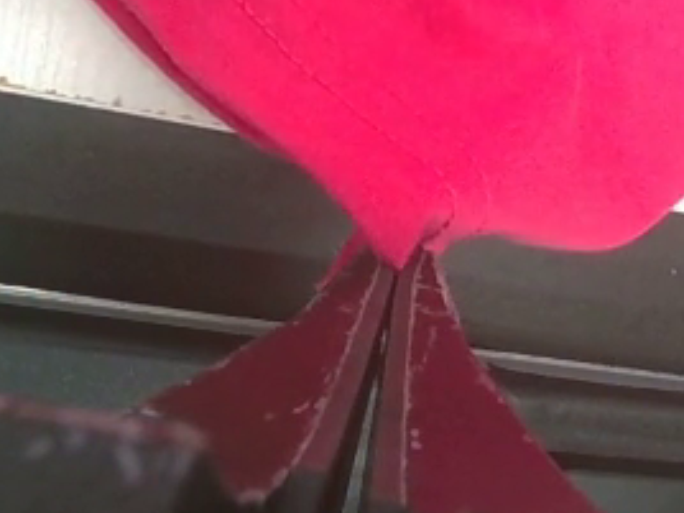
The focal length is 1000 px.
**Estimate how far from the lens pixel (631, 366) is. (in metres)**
0.193

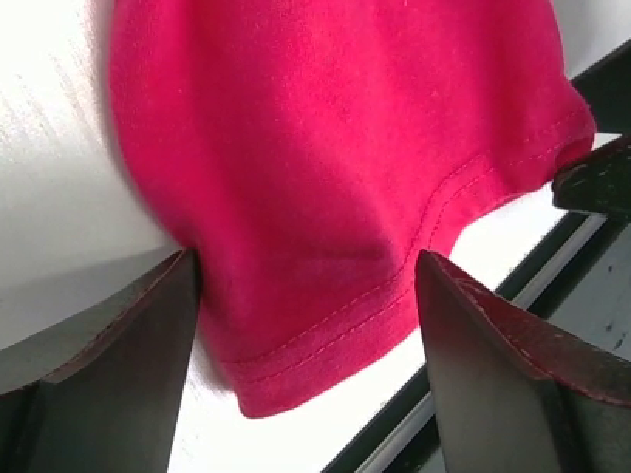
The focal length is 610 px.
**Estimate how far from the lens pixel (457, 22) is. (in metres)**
0.181

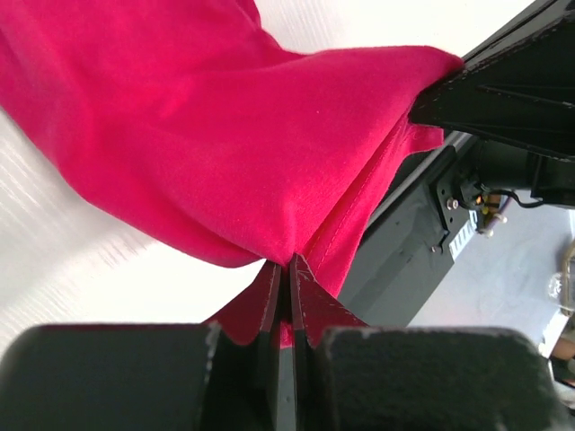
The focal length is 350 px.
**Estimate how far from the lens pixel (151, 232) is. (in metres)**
0.182

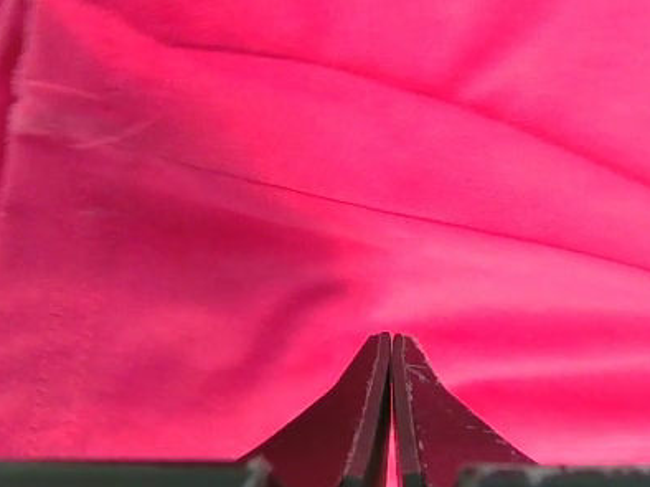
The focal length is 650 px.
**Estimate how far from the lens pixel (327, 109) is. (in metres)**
0.134

